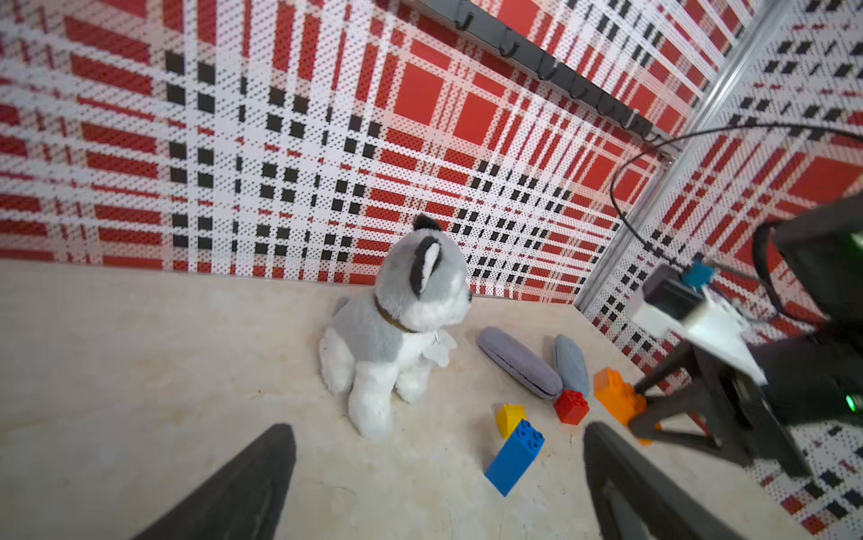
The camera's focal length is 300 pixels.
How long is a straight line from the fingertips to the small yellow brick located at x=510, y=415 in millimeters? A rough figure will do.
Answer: 378 millimetres.
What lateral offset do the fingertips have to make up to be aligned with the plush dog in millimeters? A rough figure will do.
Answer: Left by 58 millimetres.
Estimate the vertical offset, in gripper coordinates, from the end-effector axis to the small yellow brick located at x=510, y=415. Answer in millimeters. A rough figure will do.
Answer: Down by 280 millimetres.
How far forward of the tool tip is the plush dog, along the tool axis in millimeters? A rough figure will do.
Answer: 208 millimetres.
